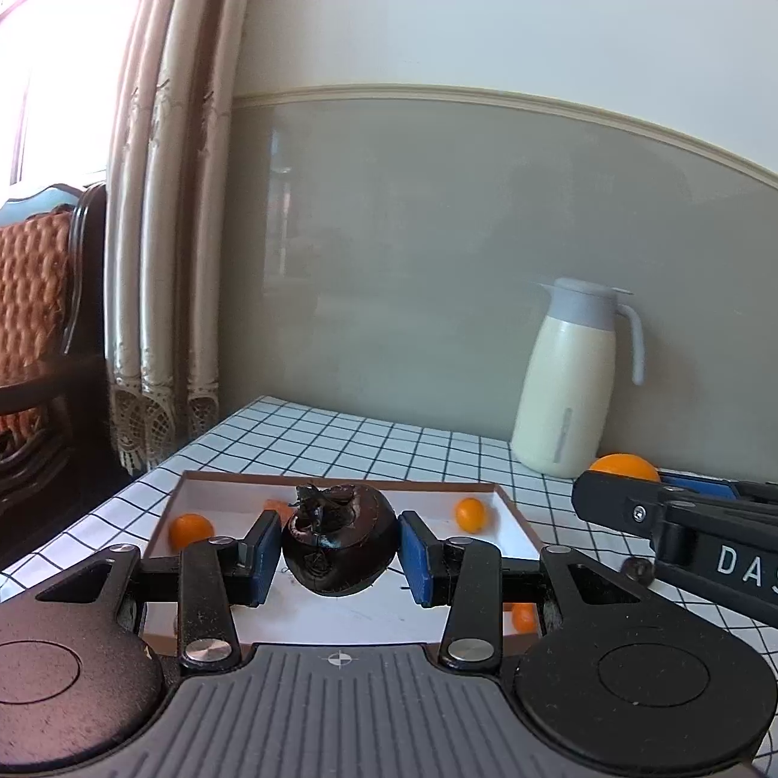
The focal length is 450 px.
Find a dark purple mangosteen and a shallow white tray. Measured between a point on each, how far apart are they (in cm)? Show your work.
Dark purple mangosteen: at (339, 542), depth ≈ 13.2 cm
Shallow white tray: at (341, 617), depth ≈ 32.0 cm
Difference across the image ≈ 11.7 cm
Depth difference = 32.0 − 13.2 = 18.8 cm
Total distance = √(difference across the image² + depth difference²) = √(11.7² + 18.8²) = 22.1 cm
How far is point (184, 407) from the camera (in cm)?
74.7
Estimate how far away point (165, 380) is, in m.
0.69
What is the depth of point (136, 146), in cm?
56.9
